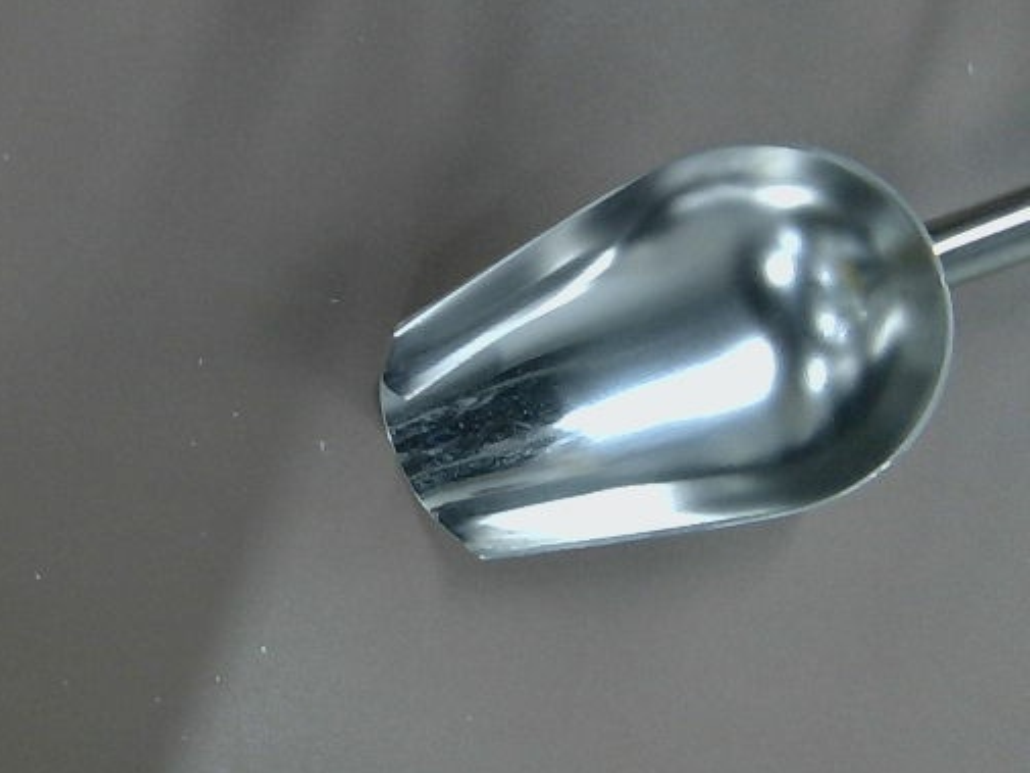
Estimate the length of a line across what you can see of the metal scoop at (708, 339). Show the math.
Real size ≈ 15.0 cm
Edge pixels: (381, 392), (949, 300)
Apparent size = √((949 - 381)² + (392 - 300)²) = 575 px
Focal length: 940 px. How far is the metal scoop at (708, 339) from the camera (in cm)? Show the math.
Depth = focal length × real size / apparent size = 940 × 15.0 / 575 = 24.5 cm
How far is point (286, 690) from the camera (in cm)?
28.1
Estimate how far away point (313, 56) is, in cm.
28.0
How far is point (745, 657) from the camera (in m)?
0.28
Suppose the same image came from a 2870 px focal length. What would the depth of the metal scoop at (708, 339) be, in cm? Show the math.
Depth = focal length × real size / apparent size = 2870 × 15.0 / 575 = 74.9 cm
